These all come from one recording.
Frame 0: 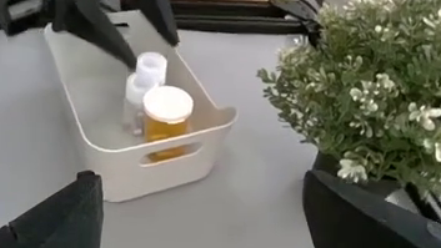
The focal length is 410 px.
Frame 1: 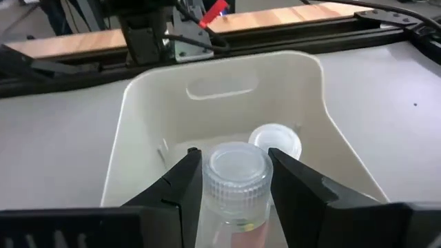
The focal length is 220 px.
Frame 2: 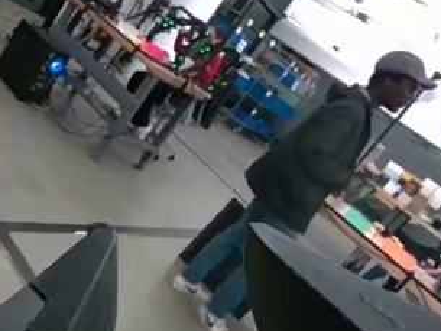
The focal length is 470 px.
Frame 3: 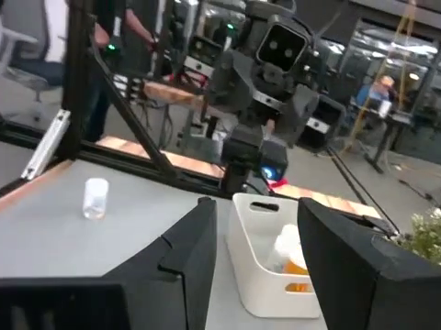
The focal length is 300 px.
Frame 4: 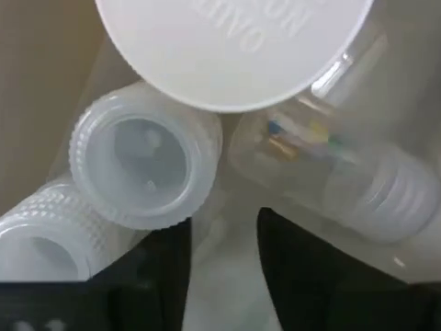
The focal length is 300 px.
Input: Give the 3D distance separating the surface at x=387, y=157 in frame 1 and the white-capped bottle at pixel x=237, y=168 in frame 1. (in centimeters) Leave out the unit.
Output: 15.5
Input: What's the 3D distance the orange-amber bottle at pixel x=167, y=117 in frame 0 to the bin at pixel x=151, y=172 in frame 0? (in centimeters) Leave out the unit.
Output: 5.1
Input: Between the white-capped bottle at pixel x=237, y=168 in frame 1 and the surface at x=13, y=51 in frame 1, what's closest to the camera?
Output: white-capped bottle at pixel x=237, y=168 in frame 1
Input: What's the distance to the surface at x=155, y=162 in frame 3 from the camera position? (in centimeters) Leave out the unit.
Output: 62.9
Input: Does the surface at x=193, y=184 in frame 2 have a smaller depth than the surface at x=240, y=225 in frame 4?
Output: no
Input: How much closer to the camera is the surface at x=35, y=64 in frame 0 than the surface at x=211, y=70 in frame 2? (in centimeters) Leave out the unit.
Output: 313.6
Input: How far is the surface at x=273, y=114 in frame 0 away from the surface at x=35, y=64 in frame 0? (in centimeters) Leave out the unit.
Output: 29.1
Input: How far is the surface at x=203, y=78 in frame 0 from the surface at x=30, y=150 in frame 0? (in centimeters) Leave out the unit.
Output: 22.8
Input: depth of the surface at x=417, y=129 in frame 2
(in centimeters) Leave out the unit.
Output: 416.5
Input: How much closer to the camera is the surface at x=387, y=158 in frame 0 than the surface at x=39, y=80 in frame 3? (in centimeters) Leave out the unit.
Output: 230.2
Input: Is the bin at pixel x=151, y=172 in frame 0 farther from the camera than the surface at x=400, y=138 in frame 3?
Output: no
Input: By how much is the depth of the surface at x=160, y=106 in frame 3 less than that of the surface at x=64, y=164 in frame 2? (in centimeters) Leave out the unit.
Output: 110.9
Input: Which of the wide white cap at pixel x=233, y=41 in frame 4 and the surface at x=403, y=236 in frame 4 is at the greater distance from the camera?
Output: surface at x=403, y=236 in frame 4
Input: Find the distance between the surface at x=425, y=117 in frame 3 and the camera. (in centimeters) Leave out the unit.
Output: 417.6
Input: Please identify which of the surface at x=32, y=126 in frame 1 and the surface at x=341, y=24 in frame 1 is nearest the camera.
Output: surface at x=32, y=126 in frame 1
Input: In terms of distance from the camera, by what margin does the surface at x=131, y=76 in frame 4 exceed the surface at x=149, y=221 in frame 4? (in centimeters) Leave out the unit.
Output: 4.3
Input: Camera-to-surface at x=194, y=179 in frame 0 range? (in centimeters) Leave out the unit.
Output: 37.2
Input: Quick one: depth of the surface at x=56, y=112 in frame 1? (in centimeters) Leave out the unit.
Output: 24.6
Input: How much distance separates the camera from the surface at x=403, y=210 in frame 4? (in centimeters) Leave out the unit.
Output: 13.1
